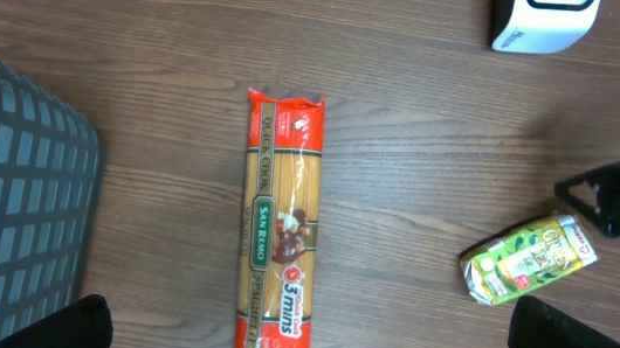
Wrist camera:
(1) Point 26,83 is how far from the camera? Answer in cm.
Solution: 29 cm
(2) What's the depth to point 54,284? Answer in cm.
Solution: 37 cm
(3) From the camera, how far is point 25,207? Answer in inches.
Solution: 12 in
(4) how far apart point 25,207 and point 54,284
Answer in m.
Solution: 0.11 m
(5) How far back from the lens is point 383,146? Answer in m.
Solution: 0.45 m
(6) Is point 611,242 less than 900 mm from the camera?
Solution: Yes
